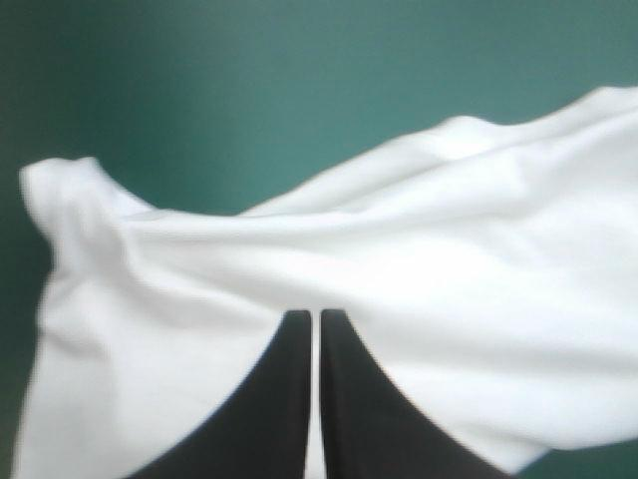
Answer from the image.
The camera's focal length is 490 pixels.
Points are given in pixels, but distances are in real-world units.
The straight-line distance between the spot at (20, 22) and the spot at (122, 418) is 211 millimetres.
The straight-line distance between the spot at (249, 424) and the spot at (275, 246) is 169 millimetres.
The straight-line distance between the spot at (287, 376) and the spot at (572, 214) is 235 millimetres.
